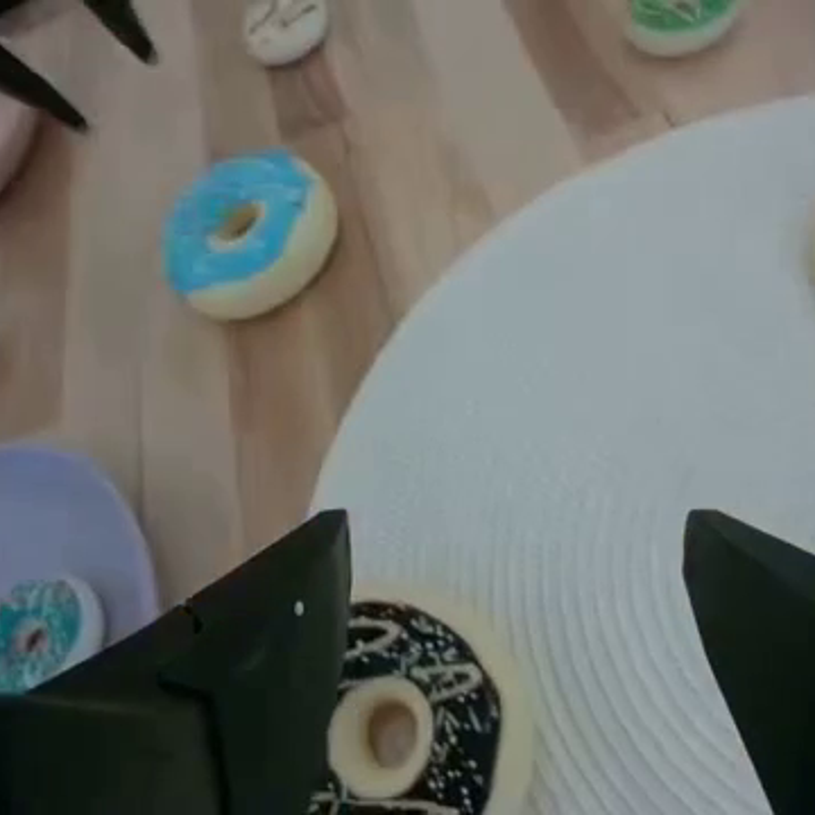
(1) Would sliding the white-and-blue iced donut at (252,222) rightward in the image start closing the horizontal gap to the tiny teal donut at (41,637)?
Solution: no
(2) Which piece, right or left, would the white-and-blue iced donut at (252,222) land in if the picture were sliced top to bottom at a point between the tiny teal donut at (41,637) and the white-and-blue iced donut at (252,222)?
Solution: right
